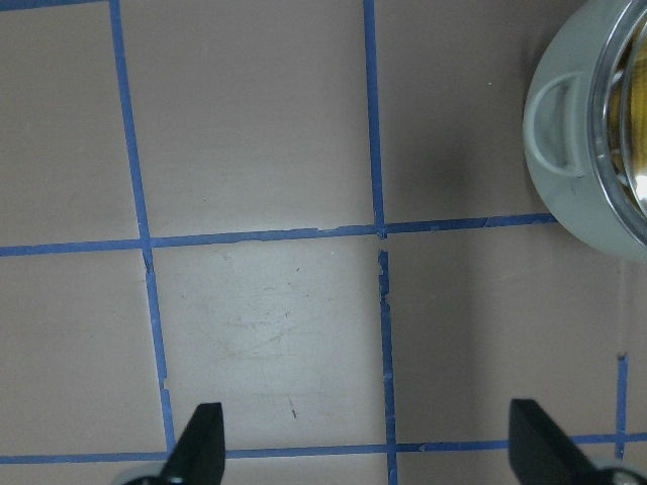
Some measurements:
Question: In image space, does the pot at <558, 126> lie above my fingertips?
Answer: Yes.

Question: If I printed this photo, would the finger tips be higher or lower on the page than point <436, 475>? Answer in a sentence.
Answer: The finger tips are higher in the photo.

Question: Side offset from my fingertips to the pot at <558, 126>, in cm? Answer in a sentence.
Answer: Centering the tool tip on the pot at <558, 126> calls for a sideways translation of 16.4 cm right.

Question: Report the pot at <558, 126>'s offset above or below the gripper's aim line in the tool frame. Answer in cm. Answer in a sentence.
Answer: For the arm to point straight at the pot at <558, 126>, its up/down shift in the gripper's own frame is 12.6 cm up.

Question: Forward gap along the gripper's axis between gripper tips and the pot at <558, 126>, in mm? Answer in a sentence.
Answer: The approach-axis offset between the TCP and the pot at <558, 126> is 209 mm.

